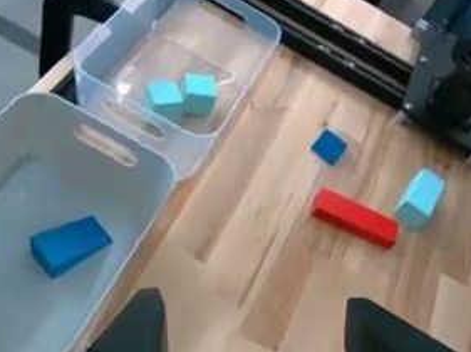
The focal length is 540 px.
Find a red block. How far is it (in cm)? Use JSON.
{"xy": [336, 208], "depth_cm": 54.9}
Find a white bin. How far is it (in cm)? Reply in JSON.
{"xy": [44, 170], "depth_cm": 47.1}
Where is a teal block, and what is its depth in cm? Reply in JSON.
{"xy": [418, 203], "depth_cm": 56.9}
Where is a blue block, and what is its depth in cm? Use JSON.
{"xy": [64, 245], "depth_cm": 42.7}
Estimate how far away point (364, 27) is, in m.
0.747
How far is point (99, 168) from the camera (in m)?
0.458
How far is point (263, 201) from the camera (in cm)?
54.0
